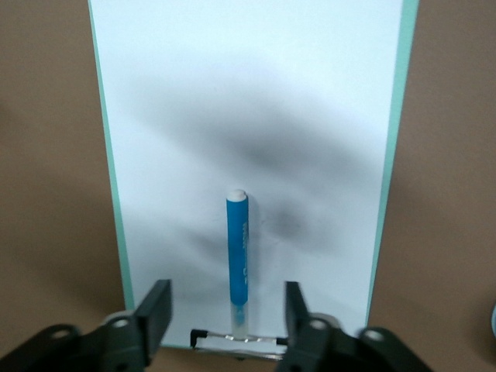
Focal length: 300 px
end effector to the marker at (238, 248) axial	3 in
